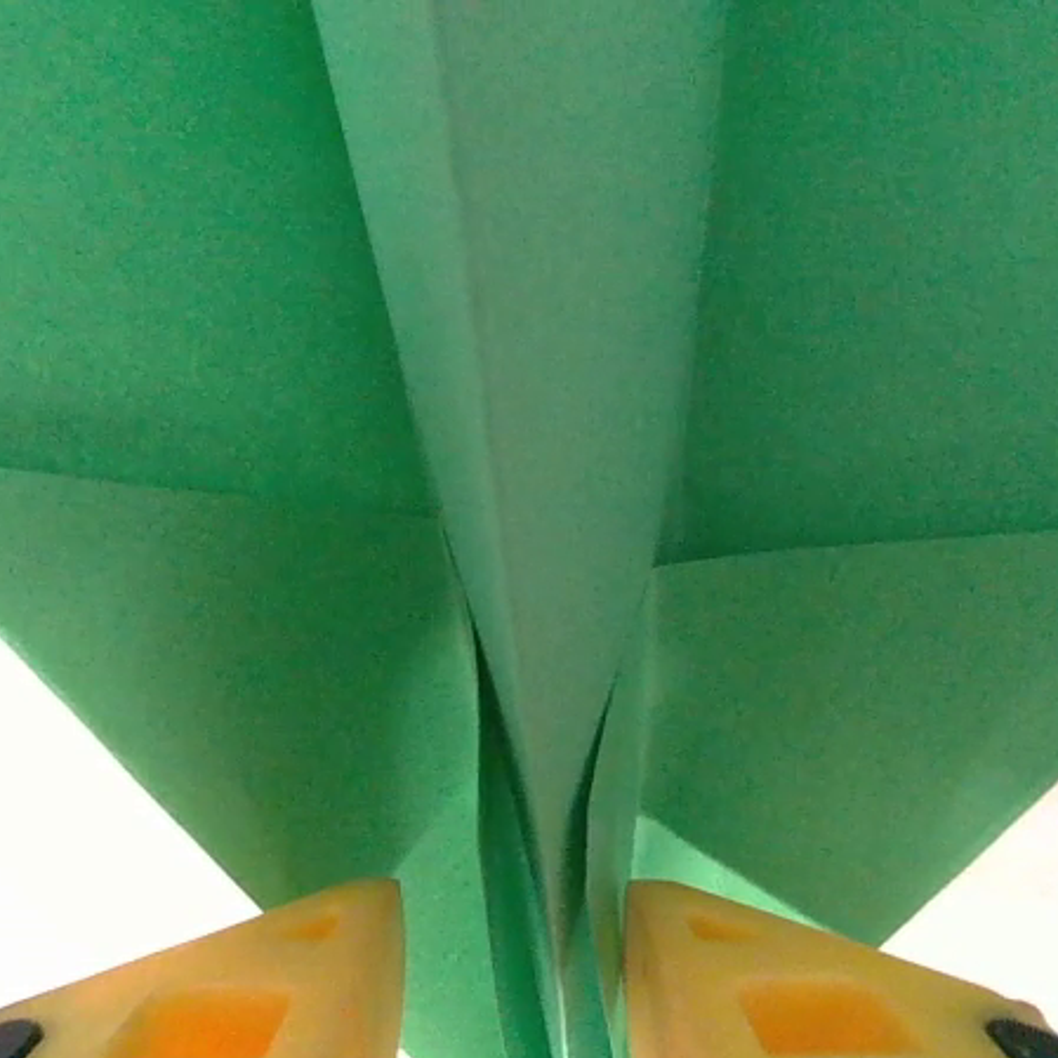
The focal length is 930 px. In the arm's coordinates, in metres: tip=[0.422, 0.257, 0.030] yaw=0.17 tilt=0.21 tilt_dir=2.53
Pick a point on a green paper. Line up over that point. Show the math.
Green paper: at (302, 364)
Spot straight below the gripper: (515, 925)
Gap right in the picture ≈ -0.018 m
Gap up in the picture ≈ 0.056 m
Picture right, in the arm's axes = (cos(yaw), sin(yaw)) = (cos(0.17), sin(0.17)) = (0.986, 0.169)
Picture up, in the arm's axes = (-sin(yaw), cos(yaw)) = (-0.169, 0.986)
Move = gap right × picture right + gap up × picture up = -0.018 × (0.986, 0.169) + 0.056 × (-0.169, 0.986) = (-0.027, 0.052) m
New position = tip + move = (0.422, 0.257) + (-0.027, 0.052) = (0.395, 0.309) m
Distance to move = √((-0.027)² + 0.052²) = 0.059 m
Lined up to begin with (within 0.02 m)? 0.059 ≥ 0.02, so no
